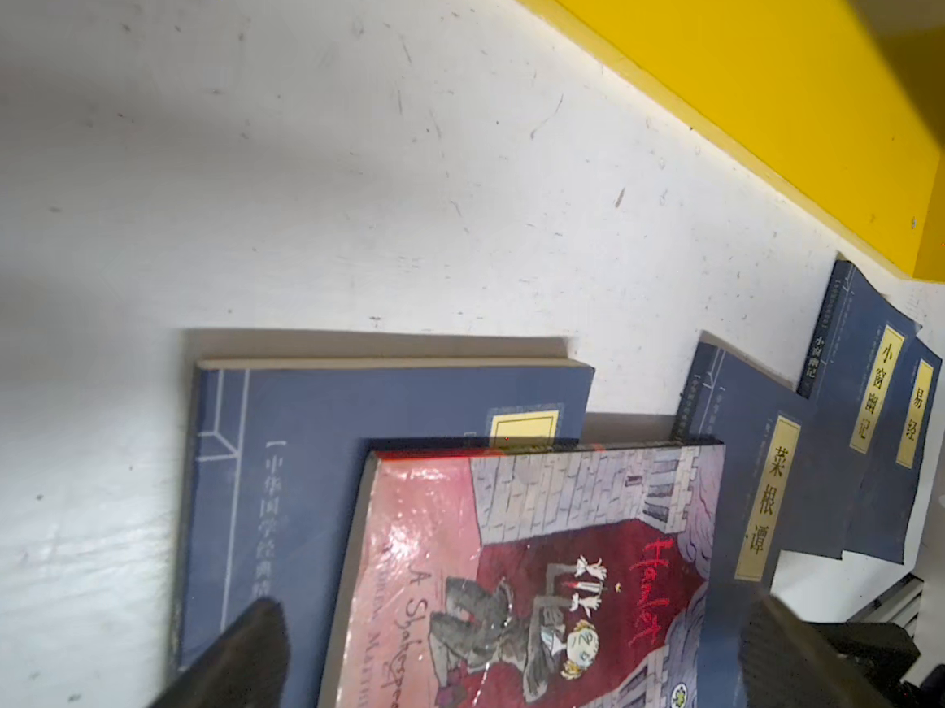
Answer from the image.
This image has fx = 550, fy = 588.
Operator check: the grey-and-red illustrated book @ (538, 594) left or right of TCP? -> right
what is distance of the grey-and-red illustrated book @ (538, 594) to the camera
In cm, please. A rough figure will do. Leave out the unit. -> 20
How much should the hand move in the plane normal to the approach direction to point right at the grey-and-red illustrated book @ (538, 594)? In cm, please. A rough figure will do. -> right by 1, down by 9
